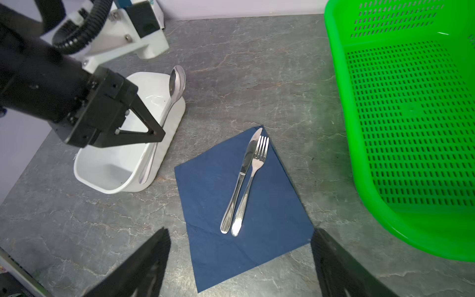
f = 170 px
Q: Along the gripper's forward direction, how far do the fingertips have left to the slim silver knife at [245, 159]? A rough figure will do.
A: ~19 cm
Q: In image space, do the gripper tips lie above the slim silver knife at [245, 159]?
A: no
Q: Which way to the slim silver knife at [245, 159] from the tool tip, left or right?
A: right
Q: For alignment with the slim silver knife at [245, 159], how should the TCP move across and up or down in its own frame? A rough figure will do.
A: right 1 cm and down 7 cm
